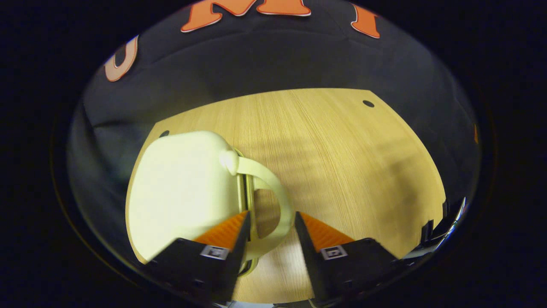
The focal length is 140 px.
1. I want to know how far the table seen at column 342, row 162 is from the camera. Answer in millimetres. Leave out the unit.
286
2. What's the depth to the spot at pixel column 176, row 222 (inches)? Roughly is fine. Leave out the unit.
5
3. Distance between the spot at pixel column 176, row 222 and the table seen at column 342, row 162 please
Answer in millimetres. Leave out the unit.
333
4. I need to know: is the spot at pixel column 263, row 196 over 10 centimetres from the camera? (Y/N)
Y
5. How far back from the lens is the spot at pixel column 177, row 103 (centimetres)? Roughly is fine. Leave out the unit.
44
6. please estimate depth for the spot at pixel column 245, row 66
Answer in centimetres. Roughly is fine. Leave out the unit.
36
